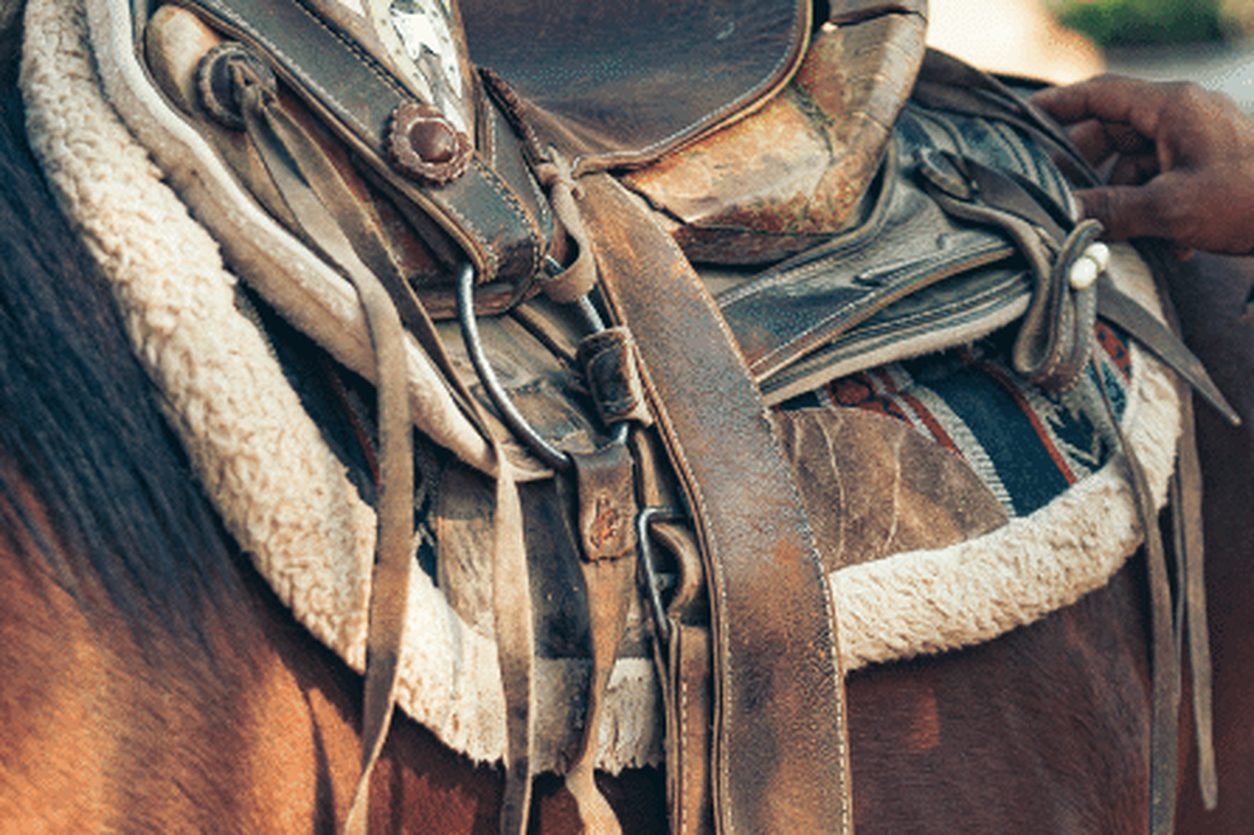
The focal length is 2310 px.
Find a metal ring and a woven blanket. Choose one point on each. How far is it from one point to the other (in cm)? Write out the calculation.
Metal ring: pixel (496, 380), depth ≈ 82.9 cm
Woven blanket: pixel (305, 462), depth ≈ 78.9 cm
Gap in the image plane ≈ 6.9 cm
Depth gap = 82.9 - 78.9 = 4.0 cm
Straight-line distance = √(gap in the image plane² + depth gap²) = √(6.9² + 4.0²) = 8.0 cm
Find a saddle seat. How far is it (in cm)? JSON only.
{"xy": [709, 63], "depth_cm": 106.7}
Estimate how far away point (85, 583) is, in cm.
76.4
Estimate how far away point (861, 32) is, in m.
1.065
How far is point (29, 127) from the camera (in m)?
0.828
